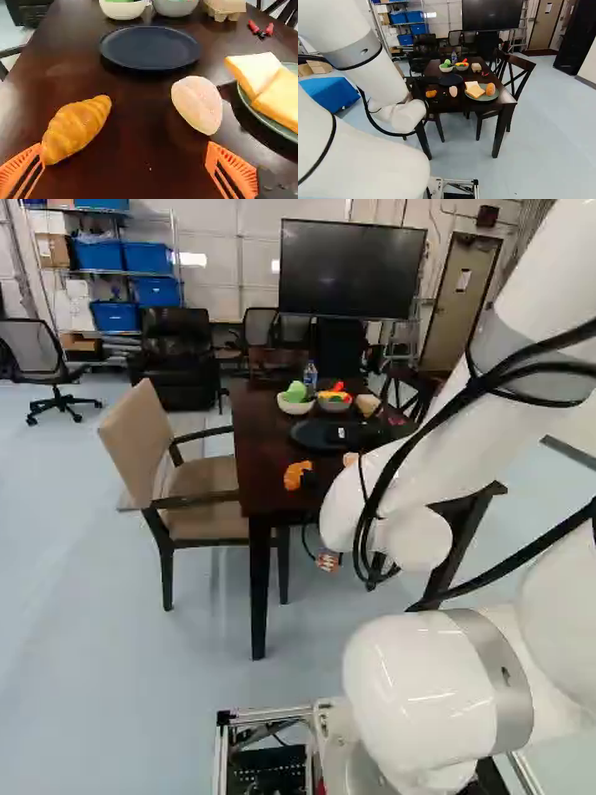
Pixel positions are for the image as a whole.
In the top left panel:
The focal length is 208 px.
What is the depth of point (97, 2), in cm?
86.1
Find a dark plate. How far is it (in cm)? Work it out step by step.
Position in the image: (149, 48)
Edges: (100, 50), (200, 50)
Span in the image = 200 - 100 = 100 px
Real span ≈ 24.5 cm
Depth = focal length * real span / span in the image = 208 * 24.5 / 100 = 51.0 cm
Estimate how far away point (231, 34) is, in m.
0.608
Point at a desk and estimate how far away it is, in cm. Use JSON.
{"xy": [130, 174], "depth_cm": 27.1}
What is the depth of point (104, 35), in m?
0.565
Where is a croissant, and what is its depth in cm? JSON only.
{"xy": [76, 126], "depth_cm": 28.3}
